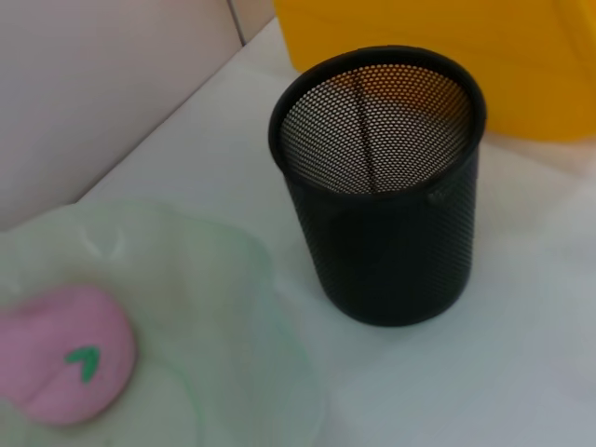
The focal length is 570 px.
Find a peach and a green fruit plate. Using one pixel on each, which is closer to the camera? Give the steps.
Peach: pixel (60, 352), depth: about 25.8 cm
Green fruit plate: pixel (215, 306), depth: about 30.3 cm
Compare the depths: 25.8 < 30.3
Closer to the camera: peach
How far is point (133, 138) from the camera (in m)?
0.396
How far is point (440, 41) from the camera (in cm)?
29.8
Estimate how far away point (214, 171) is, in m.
0.369
